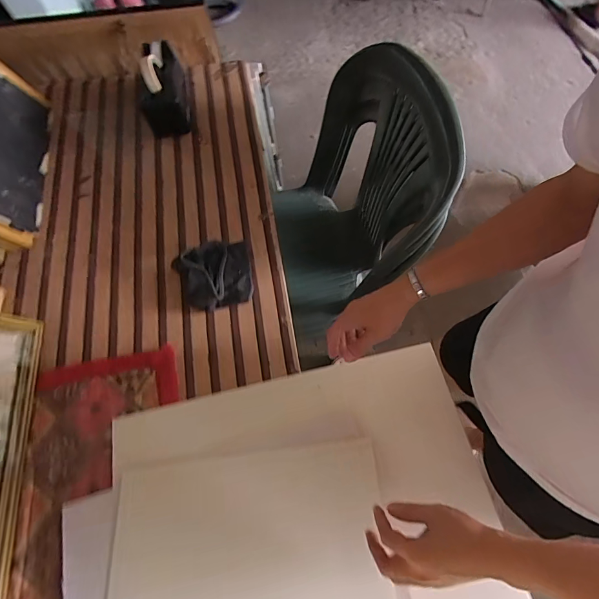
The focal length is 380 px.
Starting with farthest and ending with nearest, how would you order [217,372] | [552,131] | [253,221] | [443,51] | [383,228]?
[443,51]
[552,131]
[383,228]
[253,221]
[217,372]

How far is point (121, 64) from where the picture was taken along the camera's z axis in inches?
40.03

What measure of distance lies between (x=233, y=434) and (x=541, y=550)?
412mm

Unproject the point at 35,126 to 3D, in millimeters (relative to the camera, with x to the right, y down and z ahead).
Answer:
(-549, -367, 835)

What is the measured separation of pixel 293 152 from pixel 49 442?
4.802 ft

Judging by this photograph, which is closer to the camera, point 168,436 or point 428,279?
point 428,279

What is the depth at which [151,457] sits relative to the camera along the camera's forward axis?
23.63 inches

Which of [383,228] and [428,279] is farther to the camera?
[383,228]

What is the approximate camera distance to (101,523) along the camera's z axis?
584 millimetres

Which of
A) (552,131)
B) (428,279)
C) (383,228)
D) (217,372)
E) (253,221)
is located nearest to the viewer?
(428,279)

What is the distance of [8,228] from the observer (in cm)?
72.6

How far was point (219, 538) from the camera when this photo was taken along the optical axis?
575mm

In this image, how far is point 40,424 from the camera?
63.4cm

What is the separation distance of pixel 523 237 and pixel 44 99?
101.9 cm

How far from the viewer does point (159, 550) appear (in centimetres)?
57.1

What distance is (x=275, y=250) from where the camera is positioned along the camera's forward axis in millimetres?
743

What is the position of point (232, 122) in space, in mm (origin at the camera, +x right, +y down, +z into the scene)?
(-157, -426, 907)

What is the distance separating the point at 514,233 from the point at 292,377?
39.6 centimetres

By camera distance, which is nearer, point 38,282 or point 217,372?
point 217,372

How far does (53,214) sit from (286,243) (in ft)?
1.669

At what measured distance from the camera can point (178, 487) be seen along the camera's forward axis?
58.9 centimetres

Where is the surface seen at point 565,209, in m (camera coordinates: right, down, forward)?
(0.304, -0.103, 0.402)

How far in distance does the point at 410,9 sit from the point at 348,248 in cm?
203.0
